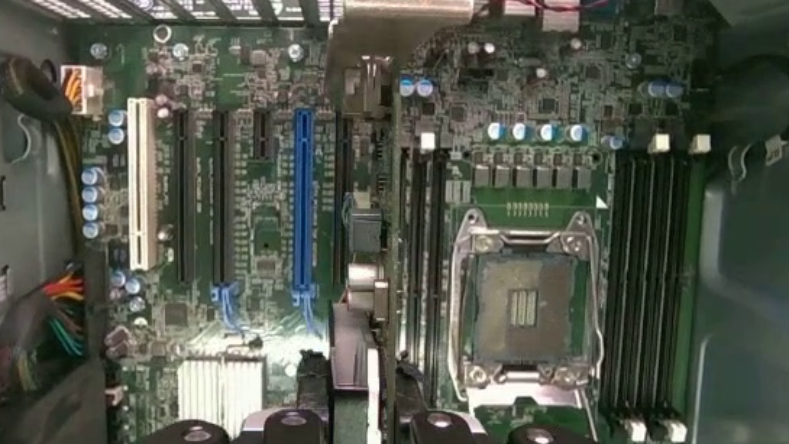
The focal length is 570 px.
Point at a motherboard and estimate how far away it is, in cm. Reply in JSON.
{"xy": [550, 148], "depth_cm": 29.0}
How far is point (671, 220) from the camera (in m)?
0.292
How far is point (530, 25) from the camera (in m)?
0.272
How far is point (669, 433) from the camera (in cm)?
28.8
